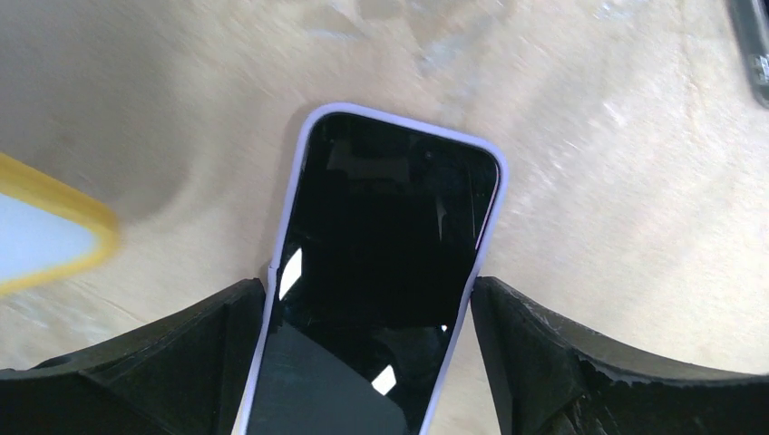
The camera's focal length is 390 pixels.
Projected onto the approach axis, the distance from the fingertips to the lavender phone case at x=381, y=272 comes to 0.6 centimetres.
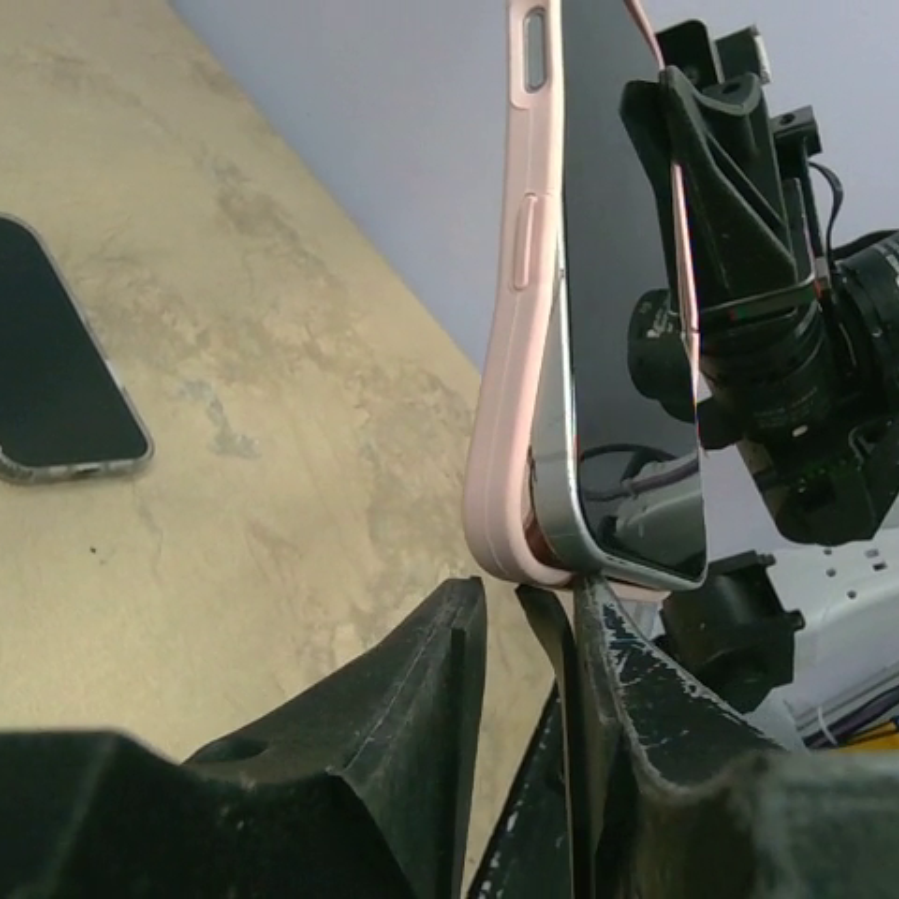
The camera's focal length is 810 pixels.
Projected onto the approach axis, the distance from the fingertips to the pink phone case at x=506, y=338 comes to 2.3 centimetres.
